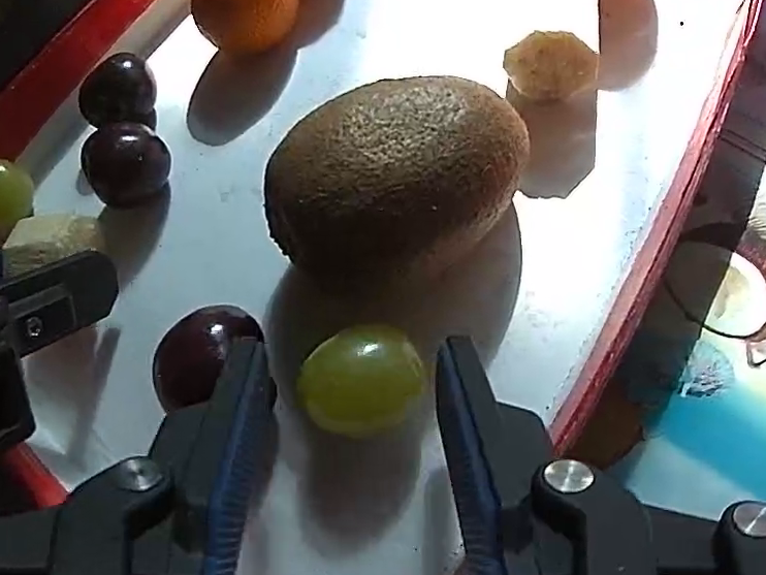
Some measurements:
(1) A tray lid slides in from the camera's right side. Which is hidden last: the green grape at [361, 381] or the dark plum? Format: JSON
Solution: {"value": "the dark plum"}
(2) After turning the image a quarter turn clockwise, would the dark plum sit below or above the brown kiwi? Format: JSON
Solution: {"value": "above"}
